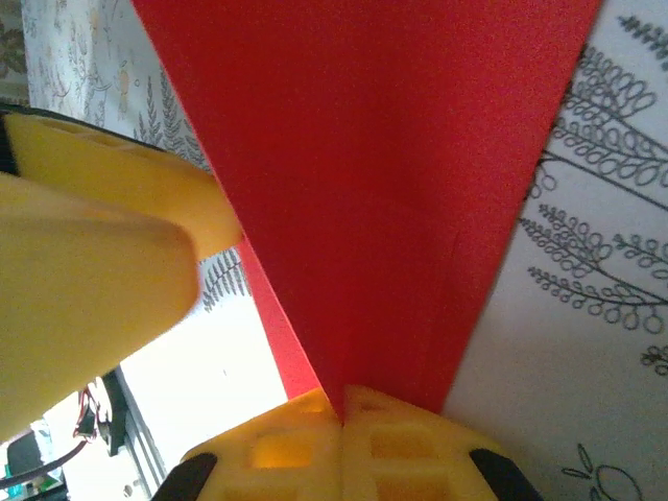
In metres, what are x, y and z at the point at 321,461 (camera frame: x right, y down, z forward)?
(-0.002, 0.032, 0.061)

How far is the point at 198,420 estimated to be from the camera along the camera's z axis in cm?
18.7

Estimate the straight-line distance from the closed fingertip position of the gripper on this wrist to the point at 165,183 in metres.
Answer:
0.071

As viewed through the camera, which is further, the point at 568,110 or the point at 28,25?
the point at 28,25

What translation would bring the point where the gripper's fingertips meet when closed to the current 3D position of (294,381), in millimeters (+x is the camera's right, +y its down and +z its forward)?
(-13, 0, 16)

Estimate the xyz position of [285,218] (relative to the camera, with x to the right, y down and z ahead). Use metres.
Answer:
(-0.011, -0.007, 0.085)

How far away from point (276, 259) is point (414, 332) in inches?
1.25

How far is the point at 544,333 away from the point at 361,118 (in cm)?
5.0

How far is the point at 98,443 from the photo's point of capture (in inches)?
15.62

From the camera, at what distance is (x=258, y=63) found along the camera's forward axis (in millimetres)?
82

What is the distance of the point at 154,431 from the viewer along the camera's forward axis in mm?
249

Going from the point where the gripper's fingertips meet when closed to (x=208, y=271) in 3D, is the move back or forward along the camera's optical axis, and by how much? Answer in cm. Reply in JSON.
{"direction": "forward", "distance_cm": 6.2}

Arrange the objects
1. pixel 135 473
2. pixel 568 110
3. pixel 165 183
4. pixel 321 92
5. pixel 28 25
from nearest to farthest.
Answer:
pixel 568 110 → pixel 321 92 → pixel 165 183 → pixel 135 473 → pixel 28 25

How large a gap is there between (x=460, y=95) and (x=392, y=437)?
59 millimetres

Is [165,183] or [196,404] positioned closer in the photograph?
[165,183]

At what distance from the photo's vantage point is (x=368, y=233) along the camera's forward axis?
3.26 inches

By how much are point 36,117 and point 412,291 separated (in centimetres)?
11.0

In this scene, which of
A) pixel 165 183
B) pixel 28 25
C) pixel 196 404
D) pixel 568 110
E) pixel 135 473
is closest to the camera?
pixel 568 110

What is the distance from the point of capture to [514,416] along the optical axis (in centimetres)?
7.0

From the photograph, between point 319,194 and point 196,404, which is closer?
point 319,194

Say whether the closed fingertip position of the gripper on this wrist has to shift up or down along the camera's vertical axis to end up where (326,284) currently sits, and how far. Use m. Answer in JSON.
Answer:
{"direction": "up", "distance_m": 0.028}

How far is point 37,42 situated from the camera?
0.362m

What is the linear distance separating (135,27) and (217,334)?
0.455 feet

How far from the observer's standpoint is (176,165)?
11.1 centimetres

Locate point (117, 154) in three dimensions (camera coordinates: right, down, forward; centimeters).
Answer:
(-5.7, -2.5, 10.4)

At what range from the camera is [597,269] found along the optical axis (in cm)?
5.7
